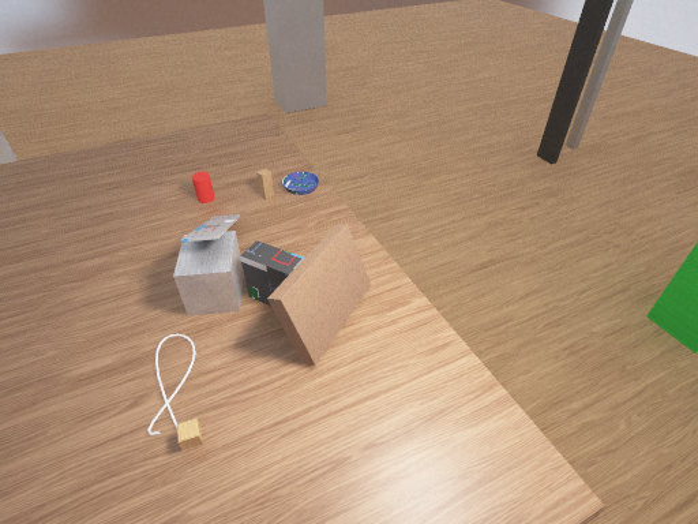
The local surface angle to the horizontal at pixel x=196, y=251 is 0°.
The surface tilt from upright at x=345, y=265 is 22°.
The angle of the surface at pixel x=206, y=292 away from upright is 0°.
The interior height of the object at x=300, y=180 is 1.0cm.
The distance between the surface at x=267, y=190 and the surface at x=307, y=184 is 9.2cm.
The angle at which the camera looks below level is 42°.
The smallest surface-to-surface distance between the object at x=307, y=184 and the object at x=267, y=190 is 2.6cm.
